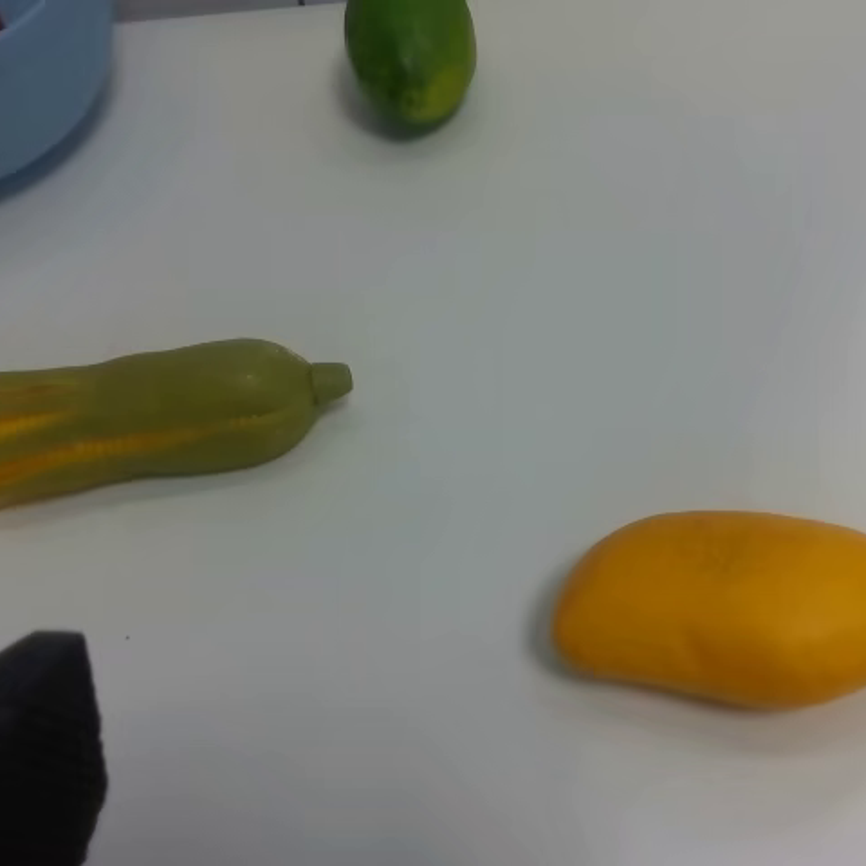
The lateral correction needed for the fruit near (765, 612) is to the right.
To be level with the fruit near (765, 612), the gripper must still advance 7.4 in.
